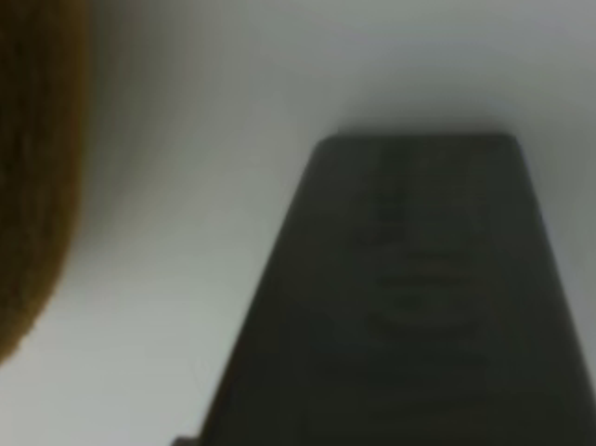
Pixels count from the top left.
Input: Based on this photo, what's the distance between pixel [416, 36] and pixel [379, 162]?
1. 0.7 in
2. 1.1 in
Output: 2. 1.1 in
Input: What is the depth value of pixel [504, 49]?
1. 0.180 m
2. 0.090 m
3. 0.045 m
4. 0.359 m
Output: 1. 0.180 m
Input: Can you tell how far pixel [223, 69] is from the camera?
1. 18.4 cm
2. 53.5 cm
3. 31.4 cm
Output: 1. 18.4 cm
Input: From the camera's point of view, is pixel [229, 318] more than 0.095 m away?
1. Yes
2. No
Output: 1. Yes
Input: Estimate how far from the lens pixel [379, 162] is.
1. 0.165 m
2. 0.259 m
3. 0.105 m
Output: 1. 0.165 m
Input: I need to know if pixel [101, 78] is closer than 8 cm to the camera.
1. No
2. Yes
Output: 1. No
